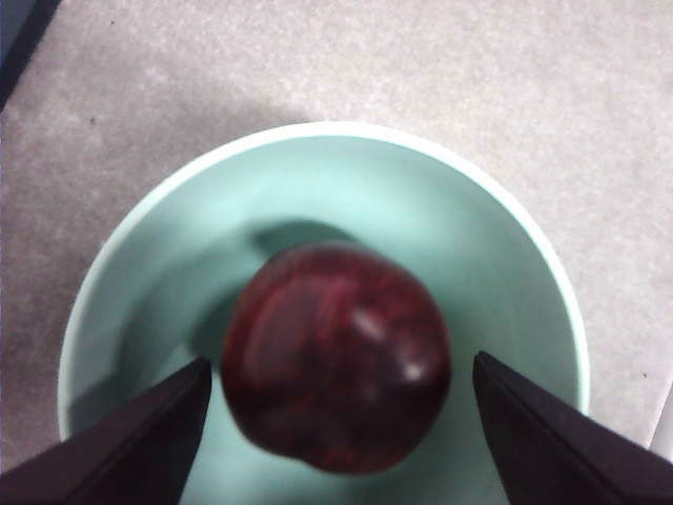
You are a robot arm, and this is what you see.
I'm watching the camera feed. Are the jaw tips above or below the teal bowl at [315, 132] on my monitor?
Below.
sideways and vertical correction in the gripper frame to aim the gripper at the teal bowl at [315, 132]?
8 mm to the left, 58 mm up.
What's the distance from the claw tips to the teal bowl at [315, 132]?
About 60 mm.
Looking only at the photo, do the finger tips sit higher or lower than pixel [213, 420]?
Higher.
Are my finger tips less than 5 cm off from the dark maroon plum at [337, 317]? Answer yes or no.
Yes.
